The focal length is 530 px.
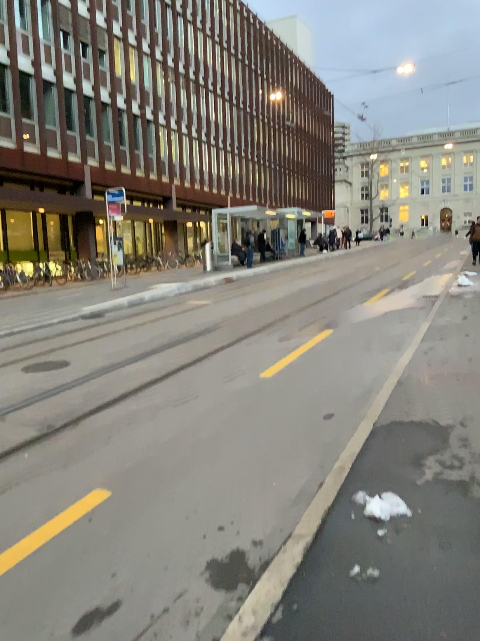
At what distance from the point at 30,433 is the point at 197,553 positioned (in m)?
2.46

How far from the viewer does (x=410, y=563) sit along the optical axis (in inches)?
96.1

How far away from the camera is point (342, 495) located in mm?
3176

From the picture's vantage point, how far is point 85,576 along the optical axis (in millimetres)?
2686

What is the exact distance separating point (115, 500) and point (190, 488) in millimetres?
495

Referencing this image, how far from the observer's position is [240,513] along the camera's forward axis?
3205mm

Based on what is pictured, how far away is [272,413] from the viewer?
484cm

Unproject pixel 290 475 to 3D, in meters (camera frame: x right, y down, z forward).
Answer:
(0.35, 1.11, 3.65)

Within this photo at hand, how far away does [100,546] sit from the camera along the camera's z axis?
9.69 feet

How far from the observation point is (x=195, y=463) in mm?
3982

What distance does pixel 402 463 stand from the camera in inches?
138

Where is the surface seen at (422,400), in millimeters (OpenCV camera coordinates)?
(1639, 777, 4758)

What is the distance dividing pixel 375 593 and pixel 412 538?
511 millimetres

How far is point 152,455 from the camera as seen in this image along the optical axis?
4.18 metres

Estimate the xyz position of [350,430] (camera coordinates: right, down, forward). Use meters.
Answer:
(0.89, 0.94, 4.29)

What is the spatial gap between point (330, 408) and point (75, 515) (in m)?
2.43
